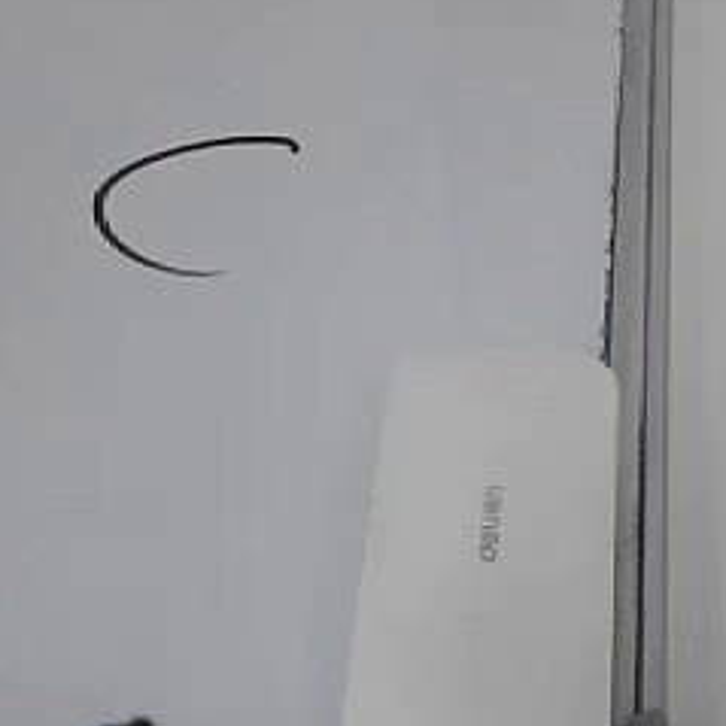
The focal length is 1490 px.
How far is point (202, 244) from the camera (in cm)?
45.8
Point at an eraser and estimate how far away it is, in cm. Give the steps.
Pixel: (484, 578)
Opposite edges: (358, 577), (613, 587)
Size in the image = √((613 − 358)² + (587 − 577)²) = 255 px
True size ≈ 6.1 cm
Depth = focal length × true size / size in the image = 1490 × 6.1 / 255 = 35.6 cm
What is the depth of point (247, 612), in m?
0.38
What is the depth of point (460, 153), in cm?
48.6
